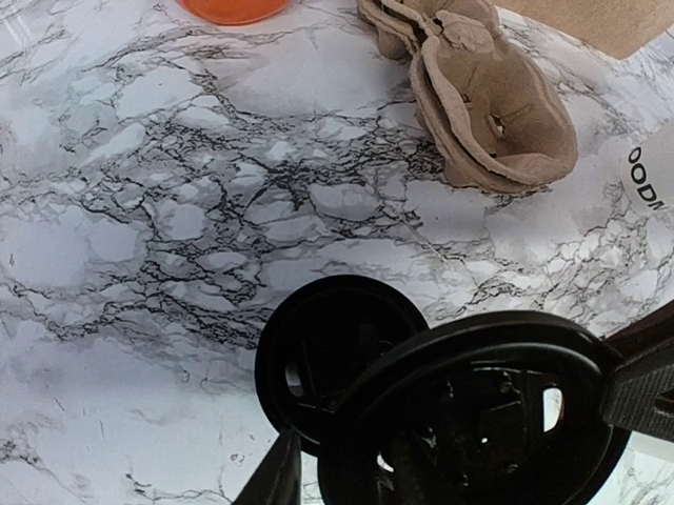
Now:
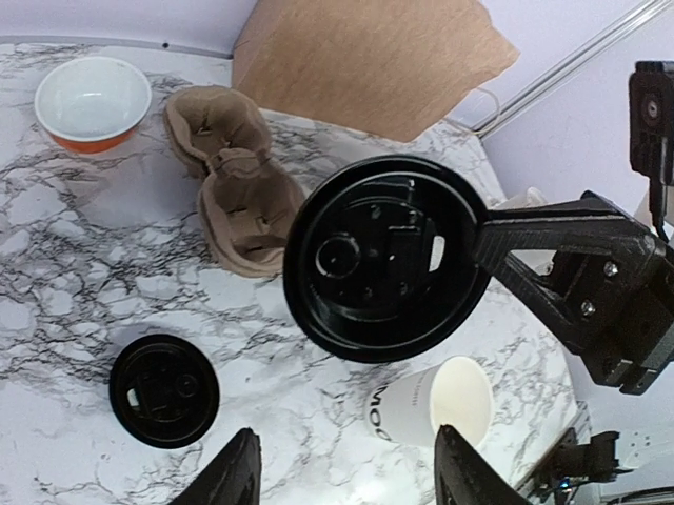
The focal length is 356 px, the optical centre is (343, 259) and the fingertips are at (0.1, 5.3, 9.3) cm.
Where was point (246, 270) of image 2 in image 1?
[495, 180]
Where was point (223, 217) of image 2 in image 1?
[457, 96]
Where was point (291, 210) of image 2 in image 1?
[539, 105]
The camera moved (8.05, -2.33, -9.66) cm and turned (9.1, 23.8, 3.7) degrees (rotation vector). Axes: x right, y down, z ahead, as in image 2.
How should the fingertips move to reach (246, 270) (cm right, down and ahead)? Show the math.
Match in image 1: (495, 180)
Lens distortion: too large to triangulate
Estimated depth ~ 28.6 cm
Right of the camera ~ -7.9 cm
Down from the camera ~ 1.0 cm
From the fingertips = (right, down, depth) - fingertips = (-7.9, 1.0, 28.6) - (0.1, 5.3, 9.3) = (-8.0, -4.3, 19.3) cm
Between the fingers? no
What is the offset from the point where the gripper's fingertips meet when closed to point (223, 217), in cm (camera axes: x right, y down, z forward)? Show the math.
Match in image 1: (457, 96)
Lens distortion: too large to triangulate
Estimated depth ~ 28.6 cm
Right of the camera ~ -10.0 cm
Down from the camera ~ -3.5 cm
From the fingertips = (right, down, depth) - fingertips = (-10.0, -3.5, 28.6) - (0.1, 5.3, 9.3) = (-10.1, -8.8, 19.3) cm
Between the fingers? no
